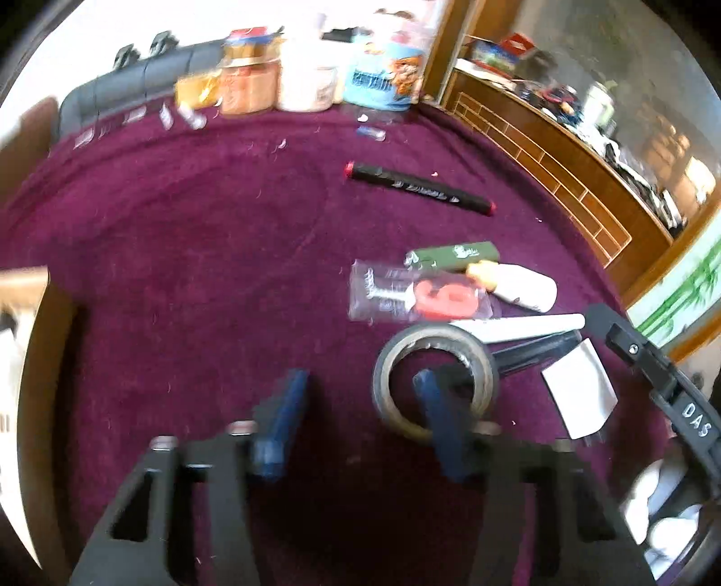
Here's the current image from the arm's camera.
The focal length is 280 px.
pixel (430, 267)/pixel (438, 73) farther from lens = pixel (438, 73)
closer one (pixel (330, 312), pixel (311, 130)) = pixel (330, 312)
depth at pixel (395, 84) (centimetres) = 27.0
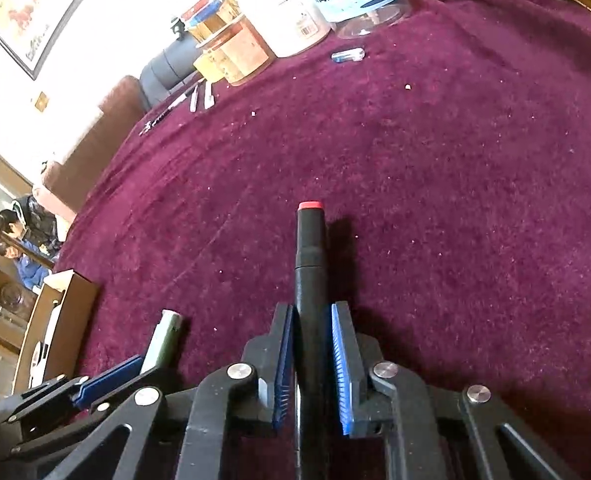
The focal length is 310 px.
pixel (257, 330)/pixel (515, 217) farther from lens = pixel (257, 330)
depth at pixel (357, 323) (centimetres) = 12.2
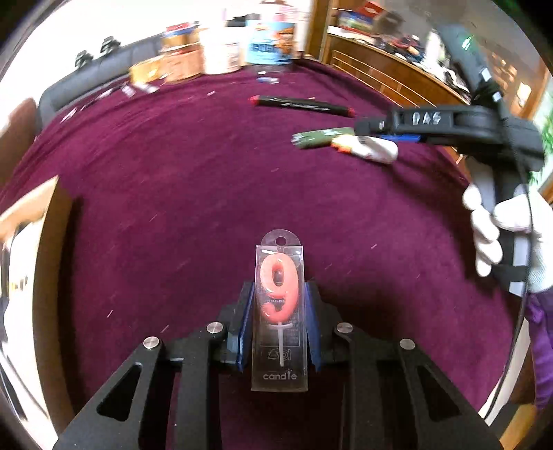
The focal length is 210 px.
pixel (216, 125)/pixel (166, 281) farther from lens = pixel (216, 125)
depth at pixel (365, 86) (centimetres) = 31.5
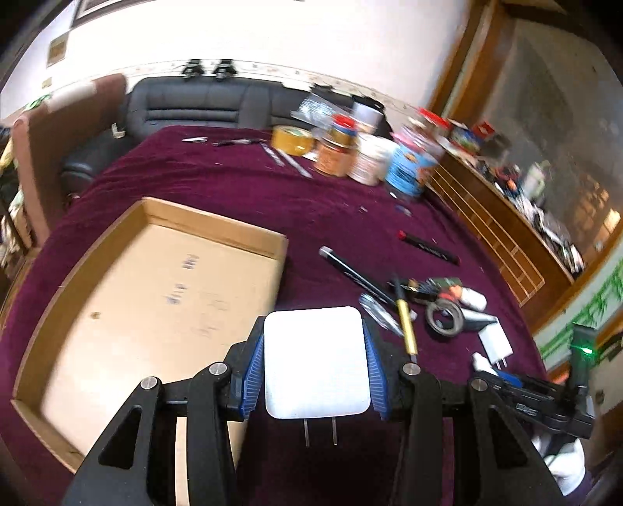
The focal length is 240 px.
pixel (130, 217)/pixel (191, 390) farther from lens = pixel (130, 217)
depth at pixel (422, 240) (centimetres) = 40.3
